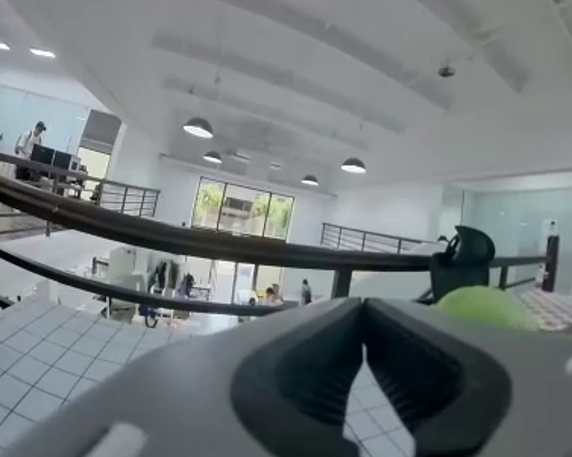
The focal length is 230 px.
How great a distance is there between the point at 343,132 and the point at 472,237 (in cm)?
477.2

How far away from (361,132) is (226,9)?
363.3 cm

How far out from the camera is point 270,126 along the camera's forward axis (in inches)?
201.82

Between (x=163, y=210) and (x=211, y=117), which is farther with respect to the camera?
(x=163, y=210)

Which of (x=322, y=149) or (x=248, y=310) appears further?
(x=322, y=149)

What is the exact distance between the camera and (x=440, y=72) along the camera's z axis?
1599 mm

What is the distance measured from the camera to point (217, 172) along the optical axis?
5842 mm

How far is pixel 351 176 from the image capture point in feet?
18.606

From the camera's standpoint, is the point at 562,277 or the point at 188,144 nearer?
the point at 562,277

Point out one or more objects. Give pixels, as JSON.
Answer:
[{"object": "vegetable", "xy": [486, 307]}]

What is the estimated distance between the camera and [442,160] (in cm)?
338.9

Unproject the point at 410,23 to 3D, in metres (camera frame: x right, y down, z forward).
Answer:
(1.352, -2.475, 1.786)

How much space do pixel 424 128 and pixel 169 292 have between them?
22.878ft

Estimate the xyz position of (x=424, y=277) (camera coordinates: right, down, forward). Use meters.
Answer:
(1.695, 0.684, 2.562)

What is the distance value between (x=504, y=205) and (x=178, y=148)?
25.802 ft

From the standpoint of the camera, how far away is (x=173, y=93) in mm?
4450

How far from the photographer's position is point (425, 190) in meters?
4.097

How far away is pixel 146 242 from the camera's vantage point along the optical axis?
66.7cm
